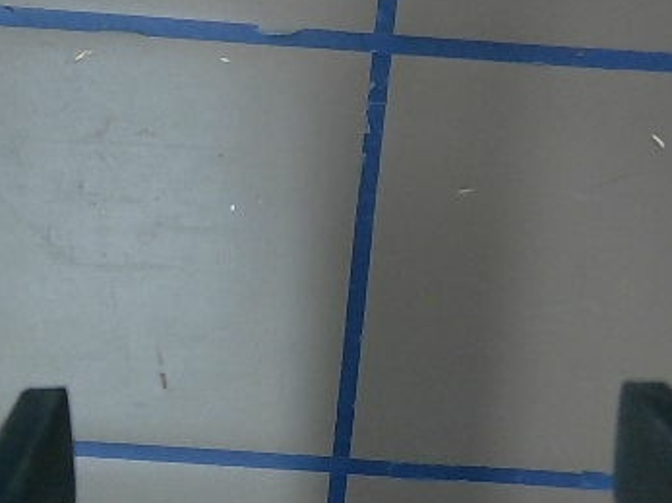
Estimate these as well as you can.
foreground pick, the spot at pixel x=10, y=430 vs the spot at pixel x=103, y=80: spot at pixel x=10, y=430
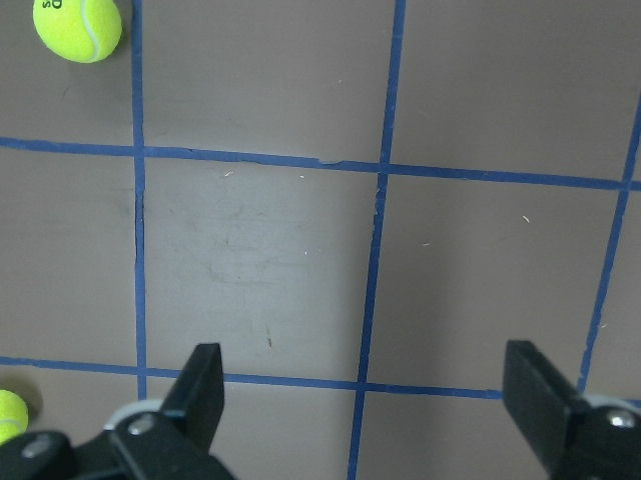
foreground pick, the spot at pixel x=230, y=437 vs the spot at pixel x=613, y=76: spot at pixel x=613, y=76
